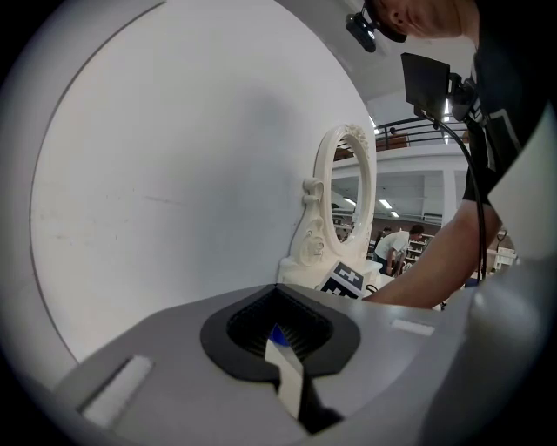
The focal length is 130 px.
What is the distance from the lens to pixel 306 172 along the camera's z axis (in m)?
0.462

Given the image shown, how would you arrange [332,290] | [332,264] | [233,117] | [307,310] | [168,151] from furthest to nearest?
[332,264] → [233,117] → [168,151] → [332,290] → [307,310]

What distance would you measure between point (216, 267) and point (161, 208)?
199mm

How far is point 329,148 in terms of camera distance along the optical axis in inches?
18.11

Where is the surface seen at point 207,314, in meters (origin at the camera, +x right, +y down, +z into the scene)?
(-0.039, 0.054, 0.061)

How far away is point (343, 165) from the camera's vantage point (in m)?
3.007

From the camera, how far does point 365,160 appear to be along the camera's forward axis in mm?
669

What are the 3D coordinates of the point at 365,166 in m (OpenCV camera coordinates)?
(0.563, -0.340, 0.691)

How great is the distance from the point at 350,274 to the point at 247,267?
0.279 metres

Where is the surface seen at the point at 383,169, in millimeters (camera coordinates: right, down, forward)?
(2264, -1093, 2205)

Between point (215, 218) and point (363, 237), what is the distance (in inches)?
31.47

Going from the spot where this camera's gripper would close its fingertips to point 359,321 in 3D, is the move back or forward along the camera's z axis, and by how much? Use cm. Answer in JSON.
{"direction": "back", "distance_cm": 5.7}

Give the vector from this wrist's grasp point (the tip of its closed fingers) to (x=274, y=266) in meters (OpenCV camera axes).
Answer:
(-0.011, 0.099, 0.317)

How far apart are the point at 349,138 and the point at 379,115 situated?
4.750m

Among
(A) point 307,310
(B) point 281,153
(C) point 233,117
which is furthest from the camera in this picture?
(B) point 281,153

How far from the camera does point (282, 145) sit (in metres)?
0.393

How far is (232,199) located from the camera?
0.332 m

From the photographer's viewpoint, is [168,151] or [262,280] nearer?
[168,151]

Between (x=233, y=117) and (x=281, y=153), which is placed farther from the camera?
(x=281, y=153)

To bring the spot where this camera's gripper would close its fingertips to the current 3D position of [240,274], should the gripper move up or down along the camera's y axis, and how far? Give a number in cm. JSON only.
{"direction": "down", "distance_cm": 10.3}

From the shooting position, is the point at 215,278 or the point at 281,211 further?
the point at 281,211

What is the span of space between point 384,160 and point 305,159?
116.61 inches

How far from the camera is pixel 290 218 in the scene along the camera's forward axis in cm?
44.2

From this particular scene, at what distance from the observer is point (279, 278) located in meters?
0.425

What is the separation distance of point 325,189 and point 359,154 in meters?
0.490

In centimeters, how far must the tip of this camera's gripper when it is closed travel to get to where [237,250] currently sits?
26.9

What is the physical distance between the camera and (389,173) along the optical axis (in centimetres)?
218.8
